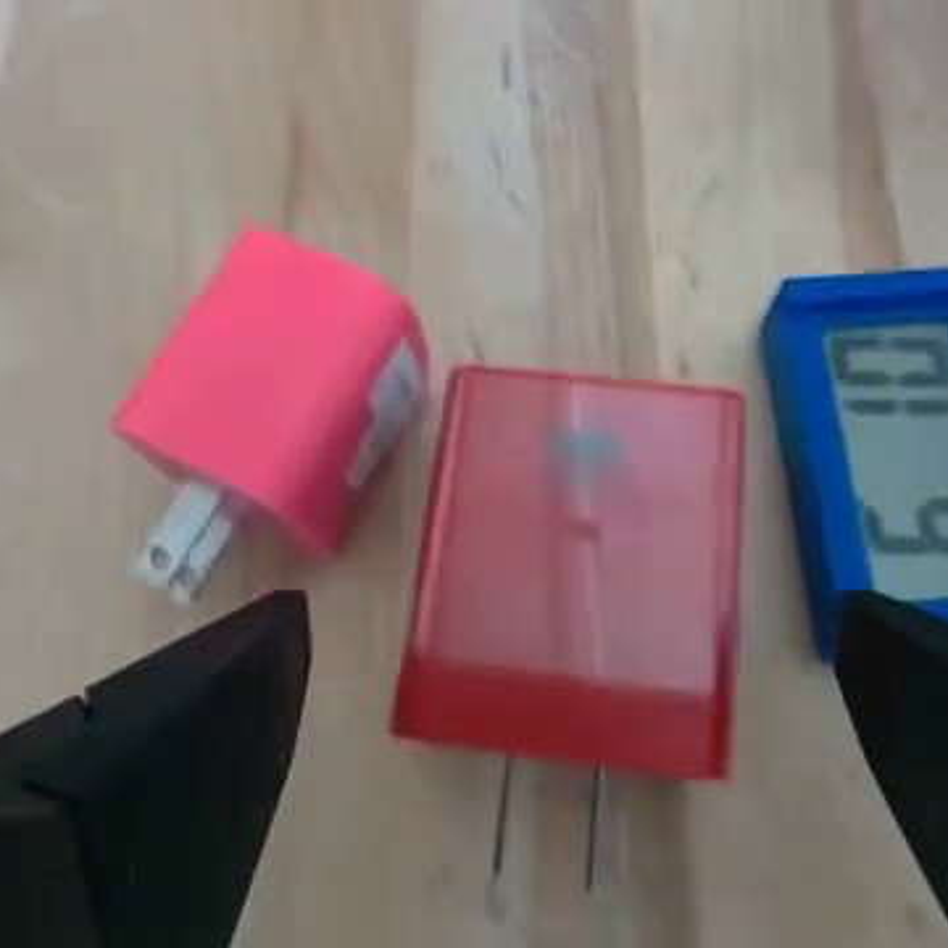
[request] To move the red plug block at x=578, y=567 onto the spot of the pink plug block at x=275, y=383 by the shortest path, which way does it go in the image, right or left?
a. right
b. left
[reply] b. left
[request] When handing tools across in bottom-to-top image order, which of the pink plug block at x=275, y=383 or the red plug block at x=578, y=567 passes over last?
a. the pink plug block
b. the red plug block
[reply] a. the pink plug block
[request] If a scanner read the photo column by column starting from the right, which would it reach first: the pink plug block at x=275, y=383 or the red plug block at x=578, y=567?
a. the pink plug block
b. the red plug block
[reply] b. the red plug block
